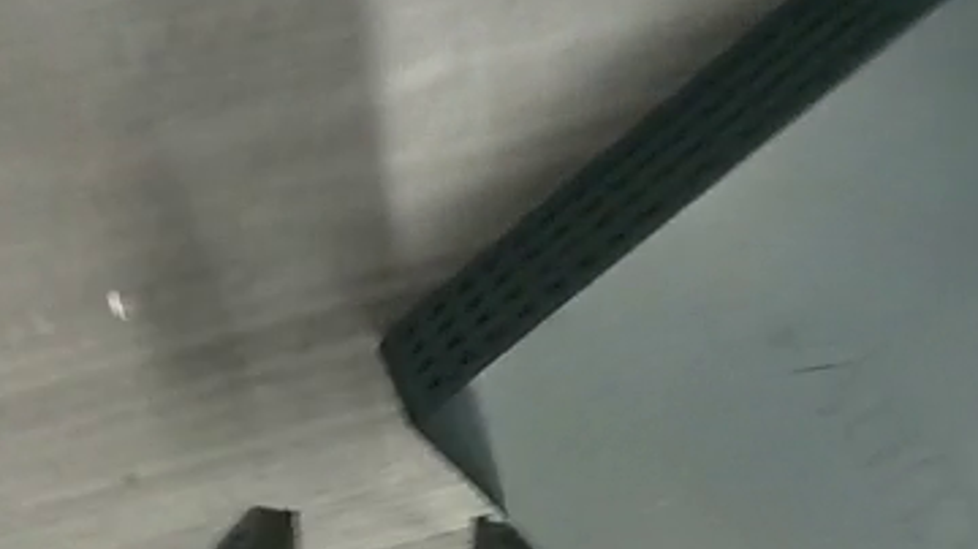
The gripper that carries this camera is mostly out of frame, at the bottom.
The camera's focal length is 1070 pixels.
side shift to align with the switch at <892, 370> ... 7.4 cm to the right
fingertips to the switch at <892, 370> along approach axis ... 1.9 cm
